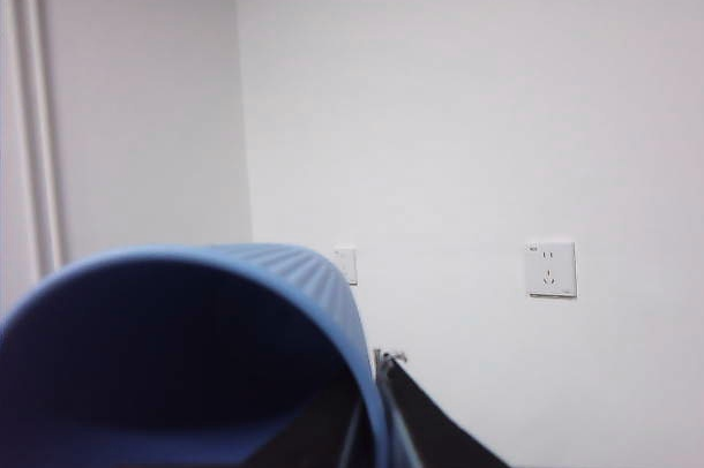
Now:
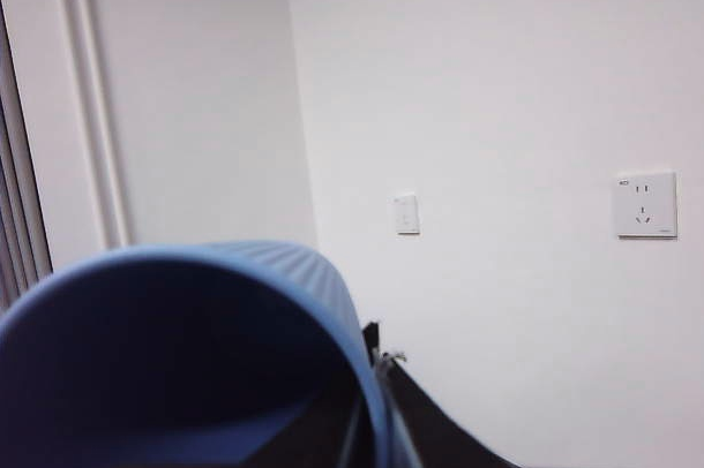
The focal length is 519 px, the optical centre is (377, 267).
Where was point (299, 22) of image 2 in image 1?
[252, 84]
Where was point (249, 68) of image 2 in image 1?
[202, 123]
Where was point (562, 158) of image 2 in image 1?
[483, 224]
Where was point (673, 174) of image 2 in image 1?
[572, 245]
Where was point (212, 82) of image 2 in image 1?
[165, 134]
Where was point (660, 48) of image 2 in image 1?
[562, 139]
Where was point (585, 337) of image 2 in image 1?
[502, 384]
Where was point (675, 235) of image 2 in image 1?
[575, 296]
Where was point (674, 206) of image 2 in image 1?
[573, 271]
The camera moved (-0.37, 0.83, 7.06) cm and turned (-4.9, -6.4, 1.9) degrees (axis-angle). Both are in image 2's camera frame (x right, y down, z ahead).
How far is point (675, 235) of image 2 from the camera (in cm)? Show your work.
Same point in image 1: (575, 296)
Lens distortion: small
Corrected for the turn = (575, 296) rotated by (4.9, 6.4, -1.9) degrees = (645, 244)
Parallax in x = 645 − 675 = -30 px
Pixels from centre = 645 − 377 = 268 px
Depth = (focal length × move right − pixels from centre × move ahead) / parallax = (519 × (-0.37) − 268 × 7.06) / (-30) = (-192.03 − 1892.08) / (-30) = -2084.11 / (-30) = 69.5 cm
